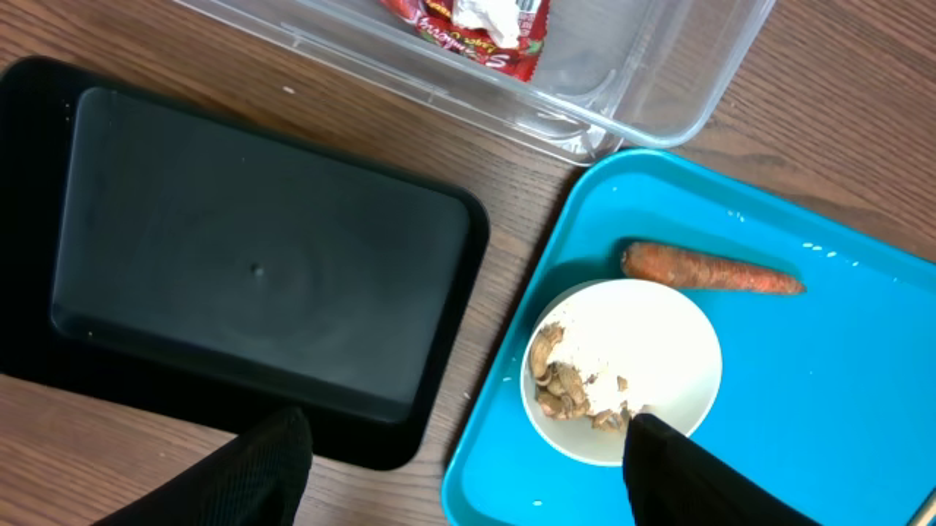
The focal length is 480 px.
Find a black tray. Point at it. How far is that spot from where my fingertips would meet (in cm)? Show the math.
Where the fingertips would meet: pixel (464, 432), depth ≈ 9.5 cm
Black tray: pixel (239, 268), depth ≈ 30.9 cm
Forward = object depth - fingertip depth = 30.9 - 9.5 = 21.4 cm
Right of the fingertips ≈ -14.9 cm
Down from the fingertips ≈ -3.1 cm
Total distance = √(forward² + right² + down²) = √(21.4² + (-14.9)² + (-3.1)²) = 26.3 cm
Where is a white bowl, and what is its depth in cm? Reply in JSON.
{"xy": [632, 311], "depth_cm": 29.8}
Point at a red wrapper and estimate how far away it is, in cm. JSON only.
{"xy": [476, 37], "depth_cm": 25.3}
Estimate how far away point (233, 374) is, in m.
0.326
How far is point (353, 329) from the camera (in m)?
0.320
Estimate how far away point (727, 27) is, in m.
0.200
